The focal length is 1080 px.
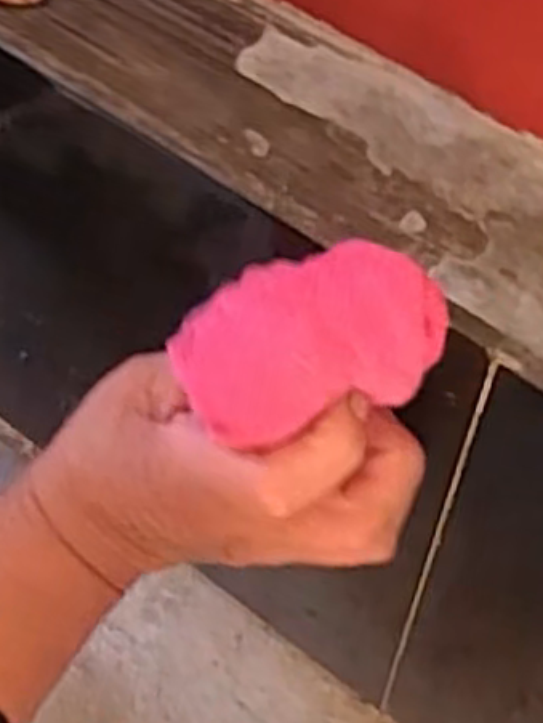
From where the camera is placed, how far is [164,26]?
37.5 cm

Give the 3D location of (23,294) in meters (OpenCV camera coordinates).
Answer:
(-0.195, -0.053, 0.859)

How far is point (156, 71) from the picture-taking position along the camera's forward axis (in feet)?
1.185

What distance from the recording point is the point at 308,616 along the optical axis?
71.0 cm

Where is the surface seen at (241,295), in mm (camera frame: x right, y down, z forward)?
(-8, -18, 301)

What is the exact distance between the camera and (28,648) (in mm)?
358

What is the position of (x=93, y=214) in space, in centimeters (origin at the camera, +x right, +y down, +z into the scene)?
(-15.1, -12.6, 92.6)

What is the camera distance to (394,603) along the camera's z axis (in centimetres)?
70.0

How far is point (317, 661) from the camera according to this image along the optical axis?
2.285 ft

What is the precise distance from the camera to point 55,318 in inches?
32.79

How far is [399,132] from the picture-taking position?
35.2 centimetres

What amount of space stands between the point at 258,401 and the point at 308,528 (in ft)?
0.165

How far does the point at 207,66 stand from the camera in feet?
1.196

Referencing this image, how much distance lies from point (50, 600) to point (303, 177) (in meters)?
0.161
